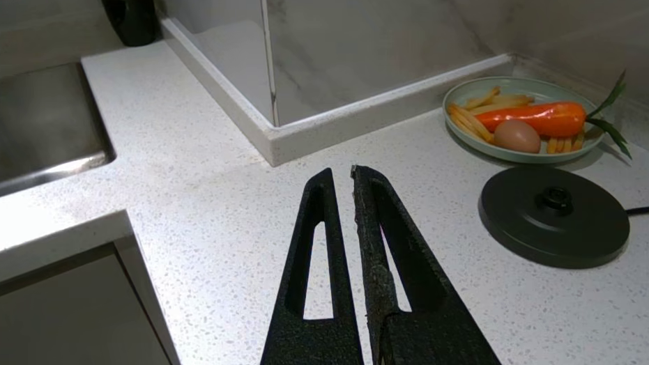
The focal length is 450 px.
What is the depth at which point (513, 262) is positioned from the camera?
421mm

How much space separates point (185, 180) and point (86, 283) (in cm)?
16.9

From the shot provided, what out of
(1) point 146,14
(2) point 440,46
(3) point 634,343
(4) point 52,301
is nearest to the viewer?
(3) point 634,343

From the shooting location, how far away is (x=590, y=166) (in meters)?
0.535

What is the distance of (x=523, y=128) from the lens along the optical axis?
1.729 ft

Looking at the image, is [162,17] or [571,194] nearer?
[571,194]

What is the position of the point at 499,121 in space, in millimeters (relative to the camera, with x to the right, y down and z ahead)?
(214, -75, 562)

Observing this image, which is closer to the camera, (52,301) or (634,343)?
(634,343)

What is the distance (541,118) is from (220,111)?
42.4 cm

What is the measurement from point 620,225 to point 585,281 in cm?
8.2

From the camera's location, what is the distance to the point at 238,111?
1.956ft

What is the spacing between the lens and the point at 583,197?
18.68 inches

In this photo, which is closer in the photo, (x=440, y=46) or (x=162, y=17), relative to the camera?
(x=440, y=46)

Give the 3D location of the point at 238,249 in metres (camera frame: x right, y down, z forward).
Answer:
(-0.087, 0.066, 0.444)

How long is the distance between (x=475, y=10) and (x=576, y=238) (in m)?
0.330

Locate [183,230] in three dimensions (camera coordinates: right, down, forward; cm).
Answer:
(-14.8, 5.1, 46.6)

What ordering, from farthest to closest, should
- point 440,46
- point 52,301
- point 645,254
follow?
point 440,46 > point 52,301 > point 645,254

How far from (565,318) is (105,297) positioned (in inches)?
19.78

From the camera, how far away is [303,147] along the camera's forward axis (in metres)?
0.555

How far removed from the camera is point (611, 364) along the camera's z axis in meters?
0.339

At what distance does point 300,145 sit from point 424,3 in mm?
227

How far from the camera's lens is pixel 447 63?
24.86 inches

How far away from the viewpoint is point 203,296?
0.401 meters
